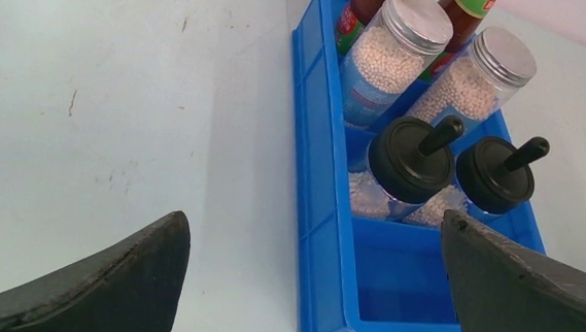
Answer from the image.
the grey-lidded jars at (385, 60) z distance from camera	13 in
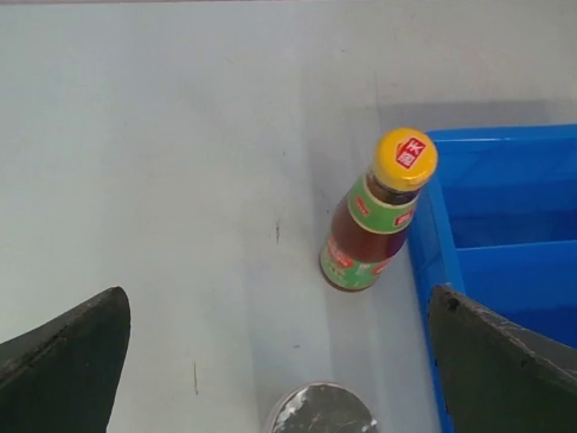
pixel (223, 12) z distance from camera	21 in
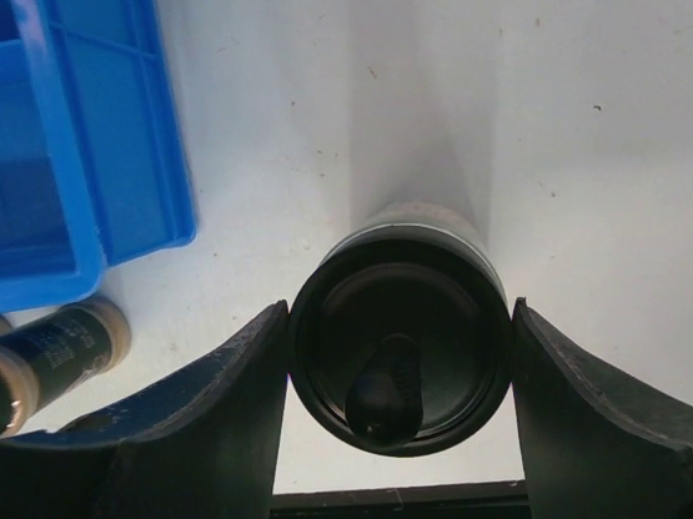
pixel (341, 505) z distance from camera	12 in
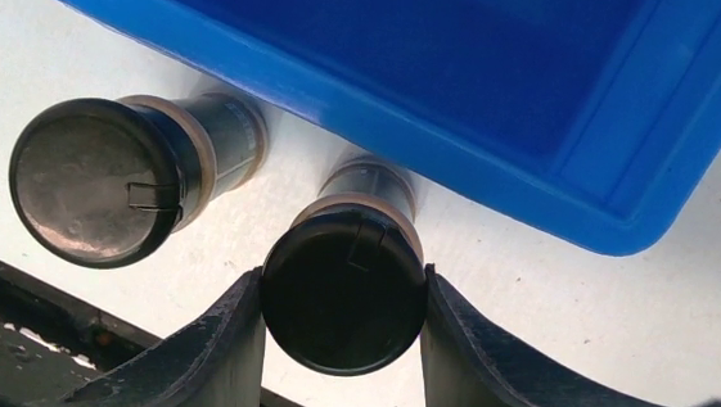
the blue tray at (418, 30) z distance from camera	8 in
